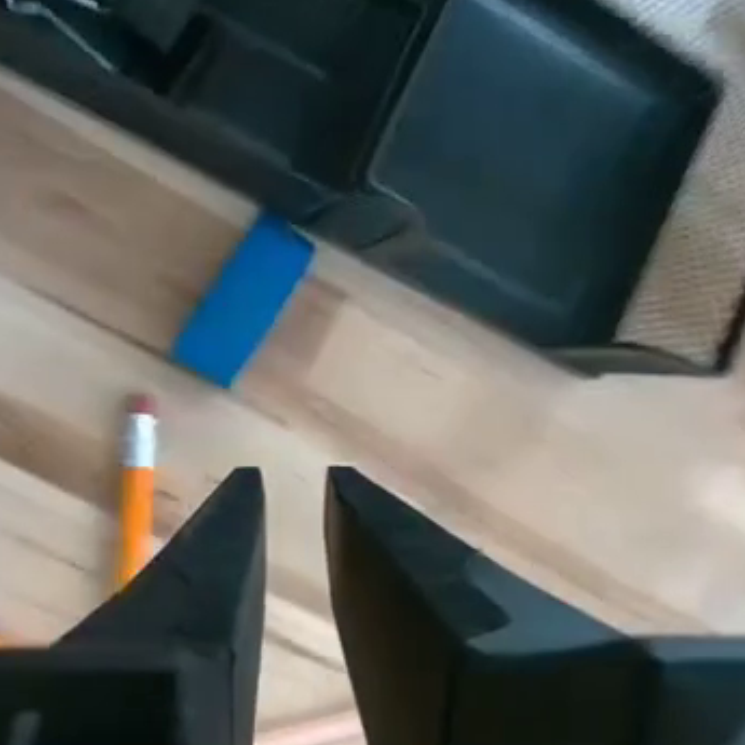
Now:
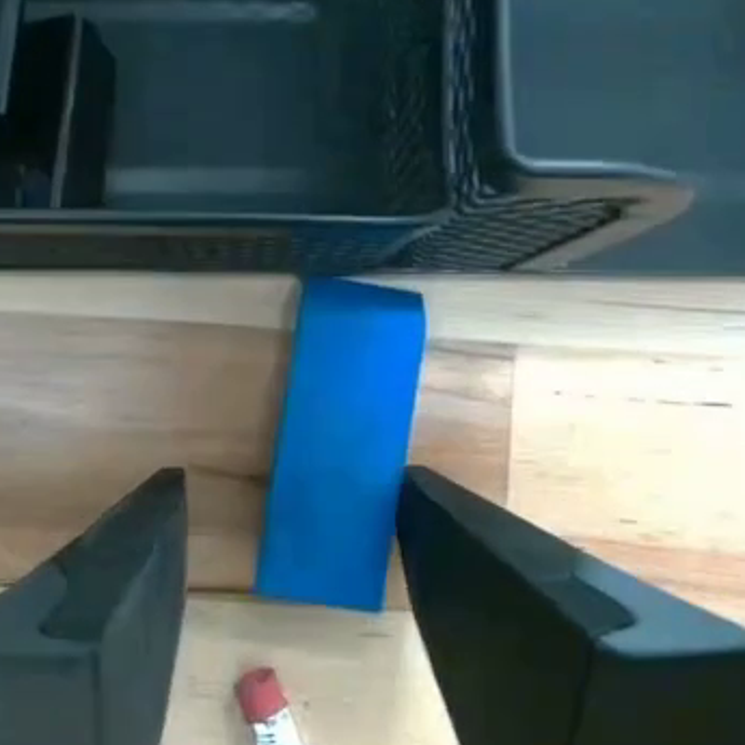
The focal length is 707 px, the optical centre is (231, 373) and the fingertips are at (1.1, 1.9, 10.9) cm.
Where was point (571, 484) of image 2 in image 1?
[345, 377]
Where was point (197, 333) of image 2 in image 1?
[196, 211]
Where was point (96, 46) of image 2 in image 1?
[218, 39]
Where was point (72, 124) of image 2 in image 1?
[190, 72]
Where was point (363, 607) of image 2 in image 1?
[223, 385]
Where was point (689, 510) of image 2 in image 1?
[395, 417]
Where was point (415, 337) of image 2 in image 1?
[302, 266]
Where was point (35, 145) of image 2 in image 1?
[165, 72]
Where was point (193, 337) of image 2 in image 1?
[193, 212]
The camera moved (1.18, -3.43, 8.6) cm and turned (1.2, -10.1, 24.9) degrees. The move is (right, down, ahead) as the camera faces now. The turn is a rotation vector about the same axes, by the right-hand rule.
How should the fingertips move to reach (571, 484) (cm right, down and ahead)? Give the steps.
In image 1: (345, 377)
Lens distortion: small
Without the rotation = (345, 377) rotated by (-1.2, 10.1, -24.9) degrees = (468, 314)
Disparity in y = 314 - 484 = -170 px
Pixels from centre = 314 - 373 = -59 px
Depth = (focal length * move down - pixels from centre * move ahead) / disparity = (707 * (-3.43) - (-59) * 8.6) / (-170) = (-2425.01 - (-507.4)) / (-170) = -1917.61 / (-170) = 11.3 cm
Right of the camera = (x - centre x) * depth / focal length = (571 - 231) * 11.3 / 707 = 5.4 cm
Down from the camera = (y - centre y) * depth / focal length = (484 - 373) * 11.3 / 707 = 1.8 cm
From the fingertips = (right, down, depth) - fingertips = (5.4, 1.8, 11.3) - (1.1, 1.9, 10.9) = (4.3, -0.1, 0.4) cm
Between the fingers? maybe
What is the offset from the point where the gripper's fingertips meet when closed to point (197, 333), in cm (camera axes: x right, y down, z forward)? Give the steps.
In image 1: (196, 211)
Lens distortion: small
Without the rotation = (196, 211) rotated by (-1.2, 10.1, -24.9) degrees = (255, 229)
Disparity in y = 229 - 333 = -104 px
Pixels from centre = 229 - 373 = -144 px
Depth = (focal length * move down - pixels from centre * move ahead) / disparity = (707 * (-3.43) - (-144) * 8.6) / (-104) = (-2425.01 - (-1238.4)) / (-104) = -1186.61 / (-104) = 11.4 cm
Right of the camera = (x - centre x) * depth / focal length = (197 - 231) * 11.4 / 707 = -0.5 cm
Down from the camera = (y - centre y) * depth / focal length = (333 - 373) * 11.4 / 707 = -0.6 cm
From the fingertips = (right, down, depth) - fingertips = (-0.5, -0.6, 11.4) - (1.1, 1.9, 10.9) = (-1.6, -2.5, 0.5) cm
Between the fingers? no
